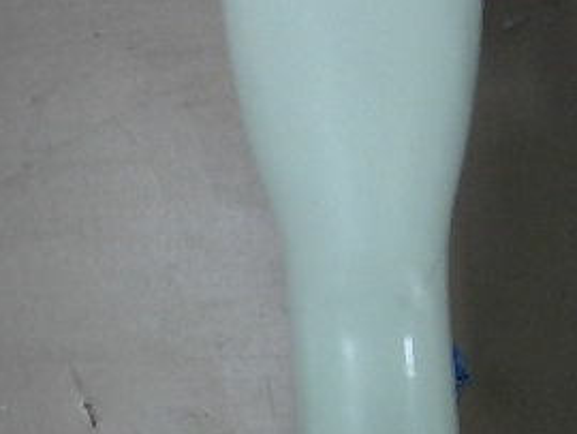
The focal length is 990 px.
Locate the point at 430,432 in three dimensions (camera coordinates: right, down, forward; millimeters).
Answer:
(19, 29, 132)

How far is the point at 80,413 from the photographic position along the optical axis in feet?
1.159

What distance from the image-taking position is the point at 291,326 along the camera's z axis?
140 millimetres

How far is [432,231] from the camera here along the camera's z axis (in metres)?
0.136

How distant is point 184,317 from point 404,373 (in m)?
0.214

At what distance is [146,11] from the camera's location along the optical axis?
1.032 feet

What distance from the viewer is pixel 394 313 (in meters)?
0.133

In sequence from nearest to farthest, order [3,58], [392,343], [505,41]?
[392,343], [505,41], [3,58]

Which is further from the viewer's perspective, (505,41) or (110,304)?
(110,304)

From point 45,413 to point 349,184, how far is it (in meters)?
0.252

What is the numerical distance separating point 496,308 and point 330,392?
7.87 inches

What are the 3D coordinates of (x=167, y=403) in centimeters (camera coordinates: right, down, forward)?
(-4.3, 6.6, 34.7)

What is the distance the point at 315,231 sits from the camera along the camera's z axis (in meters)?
0.136

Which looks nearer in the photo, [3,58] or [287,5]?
[287,5]

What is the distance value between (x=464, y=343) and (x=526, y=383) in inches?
0.99

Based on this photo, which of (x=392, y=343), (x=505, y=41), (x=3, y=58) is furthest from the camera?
(x=3, y=58)

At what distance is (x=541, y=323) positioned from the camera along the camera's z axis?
0.322m

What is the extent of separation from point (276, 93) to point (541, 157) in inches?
7.44

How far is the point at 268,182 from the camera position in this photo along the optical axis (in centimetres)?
14.3

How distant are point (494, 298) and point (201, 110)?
0.113m

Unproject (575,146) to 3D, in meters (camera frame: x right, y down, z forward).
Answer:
(0.089, -0.022, 0.307)

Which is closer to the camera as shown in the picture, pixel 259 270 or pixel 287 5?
pixel 287 5

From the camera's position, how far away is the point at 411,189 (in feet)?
0.441
